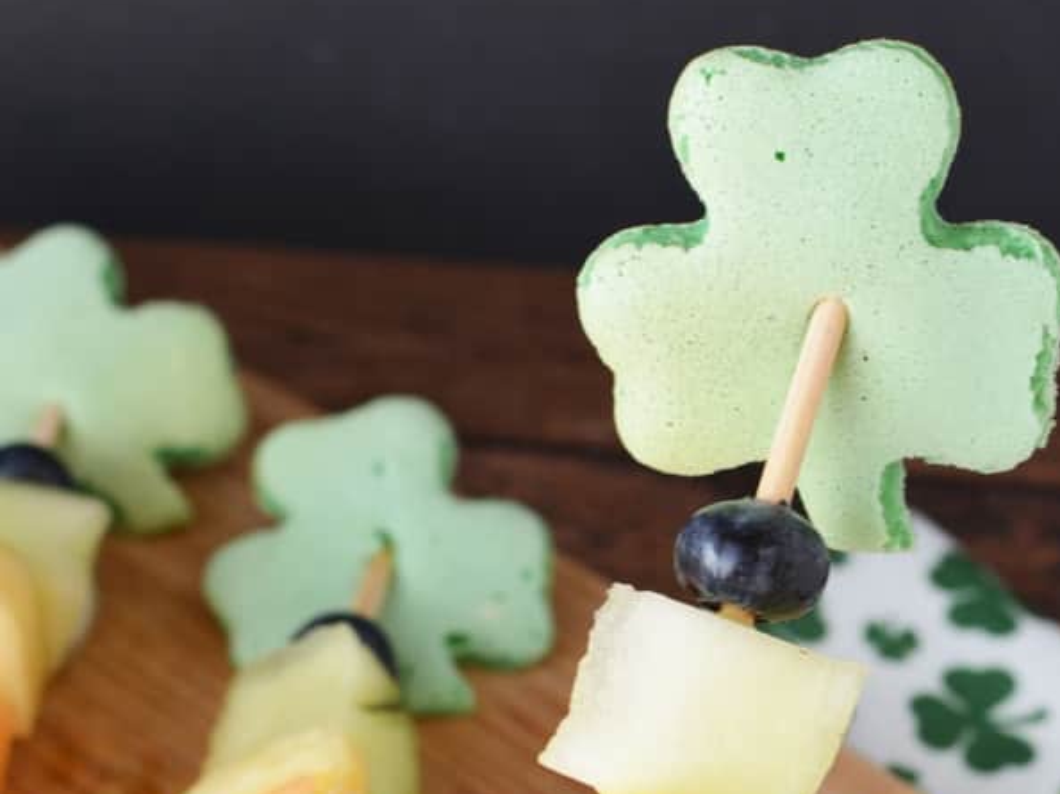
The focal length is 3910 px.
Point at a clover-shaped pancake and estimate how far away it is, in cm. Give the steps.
Location: (803, 241)
Edge pixels: (686, 70), (971, 470)
Size in pixels = √((971 − 686)² + (470 − 70)²) = 491 px
Actual size ≈ 5.7 cm
Depth = focal length × actual size ÷ size in pixels = 3910 × 5.7 ÷ 491 = 45.4 cm
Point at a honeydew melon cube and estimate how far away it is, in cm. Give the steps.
Location: (705, 718)
Edge pixels: (575, 682), (834, 752)
Size in pixels = √((834 − 575)² + (752 − 682)²) = 268 px
Actual size ≈ 3.1 cm
Depth = focal length × actual size ÷ size in pixels = 3910 × 3.1 ÷ 268 = 45.2 cm
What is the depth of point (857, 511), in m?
0.47
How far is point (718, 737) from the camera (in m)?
0.45
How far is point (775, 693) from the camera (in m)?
0.45
